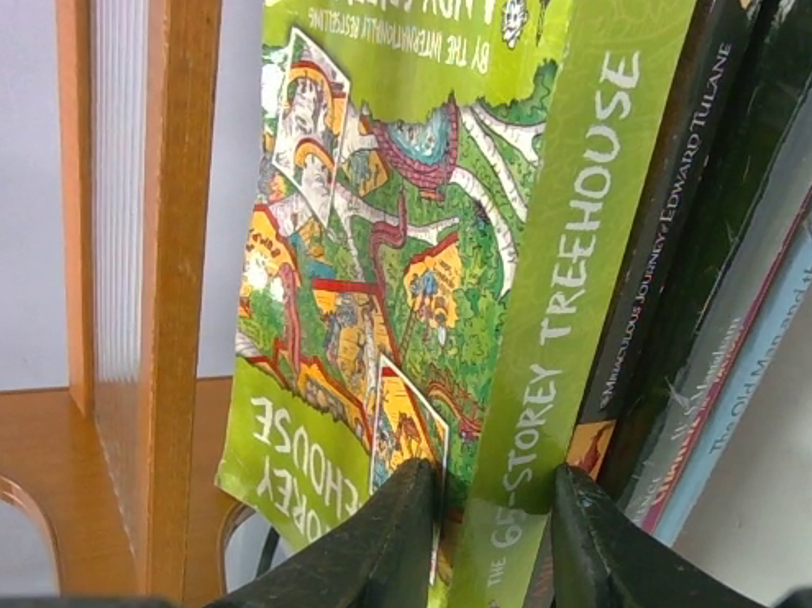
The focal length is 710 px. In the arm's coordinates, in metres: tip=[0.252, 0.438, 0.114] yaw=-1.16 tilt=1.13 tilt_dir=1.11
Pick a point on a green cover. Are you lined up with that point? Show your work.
Green cover: at (456, 136)
Going straight down, the gripper lands at: (622, 456)
Offset right in the picture ~ 0.008 m, after correcting for the viewing angle (in raw pixels, the point is left of the landing spot)
Offset up in the picture ~ 0.065 m
Picture right, in the arm's axes = (cos(yaw), sin(yaw)) = (cos(-1.16), sin(-1.16)) = (0.399, -0.917)
Picture up, in the arm's axes = (-sin(yaw), cos(yaw)) = (0.917, 0.399)
Move = offset right * picture right + offset up * picture up = 0.008 * (0.399, -0.917) + 0.065 * (0.917, 0.399) = (0.063, 0.019) m
New position = tip + move = (0.252, 0.438) + (0.063, 0.019) = (0.315, 0.457) m
Length of the move = sqrt(0.063**2 + 0.019**2) = 0.066 m
Lined up (within 0.02 m)? 0.066 >= 0.02, so no
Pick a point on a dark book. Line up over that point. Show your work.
Dark book: at (784, 122)
Going straight down, the gripper lands at: (622, 456)
Offset right in the picture ~ 0.042 m
Offset up in the picture ~ 0.069 m
Picture right, in the arm's axes = (cos(yaw), sin(yaw)) = (cos(-1.16), sin(-1.16)) = (0.399, -0.917)
Picture up, in the arm's axes = (-sin(yaw), cos(yaw)) = (0.917, 0.399)
Move = offset right * picture right + offset up * picture up = 0.042 * (0.399, -0.917) + 0.069 * (0.917, 0.399) = (0.080, -0.011) m
New position = tip + move = (0.252, 0.438) + (0.080, -0.011) = (0.332, 0.427) m
Length of the move = sqrt(0.080**2 + (-0.011)**2) = 0.081 m
Lined up to begin with (within 0.02 m)? 0.081 >= 0.02, so no
